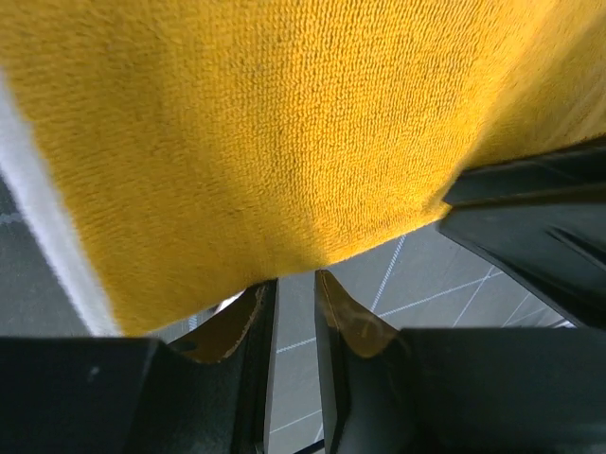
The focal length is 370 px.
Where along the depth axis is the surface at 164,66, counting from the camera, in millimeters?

78 mm

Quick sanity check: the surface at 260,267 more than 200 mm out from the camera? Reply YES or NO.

NO

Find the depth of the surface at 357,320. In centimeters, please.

8.9 cm

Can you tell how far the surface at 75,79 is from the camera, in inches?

2.8 in

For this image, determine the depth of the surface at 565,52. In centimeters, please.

13.5 cm

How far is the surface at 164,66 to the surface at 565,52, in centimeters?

14.2 cm

